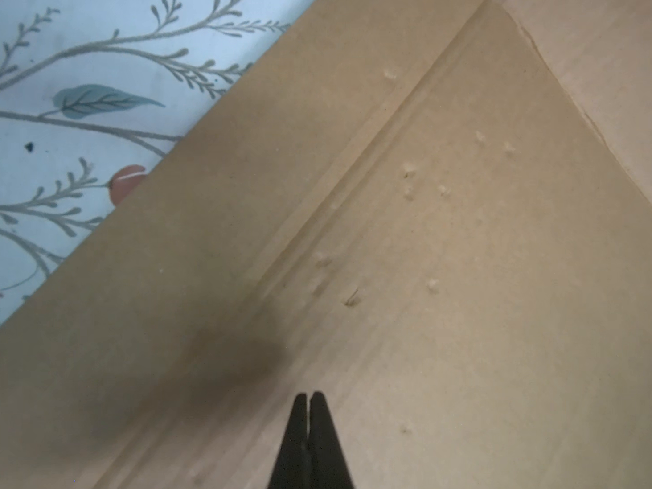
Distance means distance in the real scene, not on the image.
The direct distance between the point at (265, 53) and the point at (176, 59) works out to 33 mm.
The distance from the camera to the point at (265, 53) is 114 mm.
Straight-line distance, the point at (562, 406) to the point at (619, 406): 41 mm.
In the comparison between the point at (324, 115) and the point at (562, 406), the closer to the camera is the point at (324, 115).
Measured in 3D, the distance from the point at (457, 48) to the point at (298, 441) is 162 mm.
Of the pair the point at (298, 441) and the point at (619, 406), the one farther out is the point at (619, 406).
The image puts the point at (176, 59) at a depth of 105 mm.
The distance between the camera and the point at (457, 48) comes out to 142 mm.
